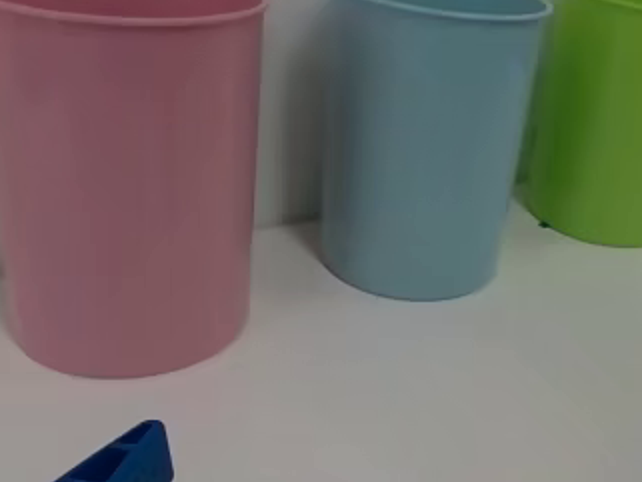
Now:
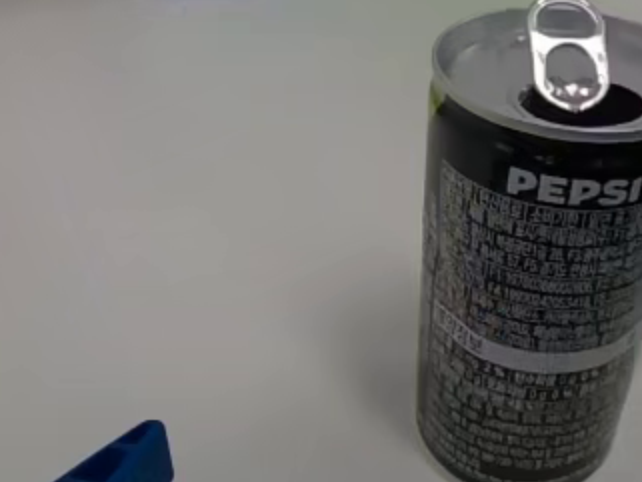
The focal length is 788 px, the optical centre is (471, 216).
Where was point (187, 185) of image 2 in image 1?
[434, 481]
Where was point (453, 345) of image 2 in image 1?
out of view
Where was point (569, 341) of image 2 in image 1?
out of view
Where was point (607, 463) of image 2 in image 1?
out of view
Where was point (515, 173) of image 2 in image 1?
out of view
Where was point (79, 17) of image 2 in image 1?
[330, 318]
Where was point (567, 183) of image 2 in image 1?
out of view
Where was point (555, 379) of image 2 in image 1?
out of view
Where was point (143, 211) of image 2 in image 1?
out of view
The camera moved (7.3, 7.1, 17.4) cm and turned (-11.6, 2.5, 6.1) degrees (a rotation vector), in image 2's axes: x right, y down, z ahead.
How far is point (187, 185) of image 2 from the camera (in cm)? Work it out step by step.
Same point in image 1: (434, 481)
Lens distortion: small
Without the rotation = (434, 481) rotated by (11.6, -2.5, -6.1) degrees = (421, 317)
Parallax in x = 421 - 187 = 234 px
Pixels from centre = 421 - 471 = -50 px
Depth = (focal length * move right - pixels from centre * move ahead) / parallax = (788 * 7.3 - (-50) * 17.4) / 234 = (5752.4 - (-870)) / 234 = 6622.4 / 234 = 28.3 cm
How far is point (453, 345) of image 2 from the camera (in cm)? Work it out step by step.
Same point in image 1: out of view, so can't triangulate
Estimated depth: about 16.7 cm
